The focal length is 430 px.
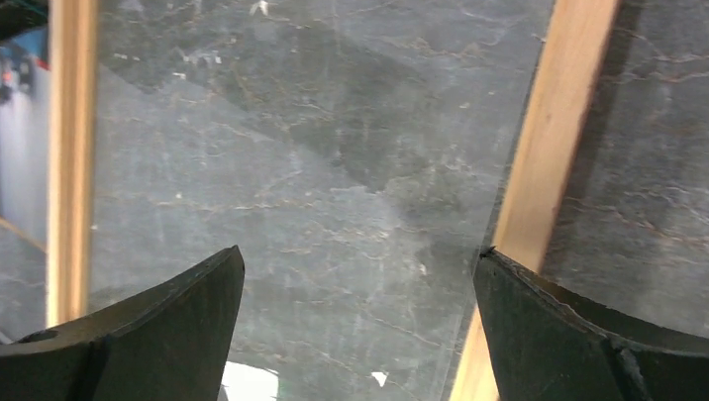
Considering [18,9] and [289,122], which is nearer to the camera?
[289,122]

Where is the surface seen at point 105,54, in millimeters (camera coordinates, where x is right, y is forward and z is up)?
(-174, 301, 101)

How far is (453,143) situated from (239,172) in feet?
0.416

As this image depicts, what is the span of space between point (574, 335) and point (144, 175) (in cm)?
28.6

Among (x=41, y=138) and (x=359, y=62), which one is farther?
(x=41, y=138)

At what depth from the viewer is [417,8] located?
186 mm

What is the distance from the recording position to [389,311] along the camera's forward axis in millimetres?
208

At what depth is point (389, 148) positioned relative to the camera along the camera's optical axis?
7.86 inches

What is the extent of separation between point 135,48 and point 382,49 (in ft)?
0.600

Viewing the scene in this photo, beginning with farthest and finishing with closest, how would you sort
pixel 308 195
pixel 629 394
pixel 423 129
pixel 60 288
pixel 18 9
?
pixel 60 288 > pixel 18 9 > pixel 308 195 > pixel 423 129 > pixel 629 394

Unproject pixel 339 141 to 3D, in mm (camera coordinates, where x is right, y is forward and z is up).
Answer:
(-7, 213, 29)

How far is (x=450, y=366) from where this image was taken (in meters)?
0.195

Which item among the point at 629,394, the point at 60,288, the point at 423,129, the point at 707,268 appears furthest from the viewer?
the point at 60,288

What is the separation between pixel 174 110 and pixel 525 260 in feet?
0.734

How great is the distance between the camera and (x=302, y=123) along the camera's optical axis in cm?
22.3

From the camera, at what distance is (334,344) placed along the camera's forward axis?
22.7 cm

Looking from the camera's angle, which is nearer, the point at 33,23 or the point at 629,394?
the point at 629,394

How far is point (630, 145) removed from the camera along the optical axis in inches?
5.97

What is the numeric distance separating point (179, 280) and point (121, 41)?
248 mm

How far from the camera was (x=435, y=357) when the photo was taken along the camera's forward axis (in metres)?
0.199

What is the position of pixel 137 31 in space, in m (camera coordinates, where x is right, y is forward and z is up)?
(-0.141, 0.281, 0.110)

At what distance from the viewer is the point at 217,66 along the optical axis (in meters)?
0.249

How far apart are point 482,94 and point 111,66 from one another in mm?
258
